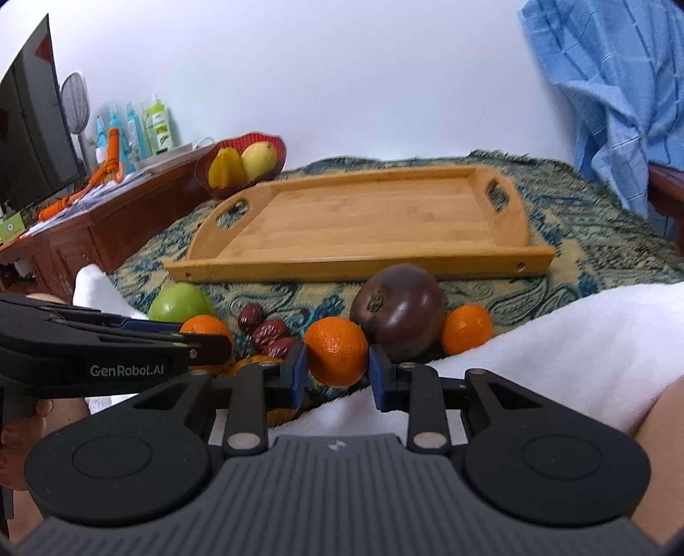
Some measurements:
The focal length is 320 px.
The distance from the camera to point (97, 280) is 24.4 cm.
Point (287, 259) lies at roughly 27.4 cm from the camera.
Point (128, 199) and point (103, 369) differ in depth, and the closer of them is point (103, 369).
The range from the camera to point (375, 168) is 62.2 cm.
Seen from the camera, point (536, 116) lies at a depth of 62.7 cm.
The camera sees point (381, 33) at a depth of 61.6 cm.
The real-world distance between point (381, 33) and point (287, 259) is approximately 68.7 cm.
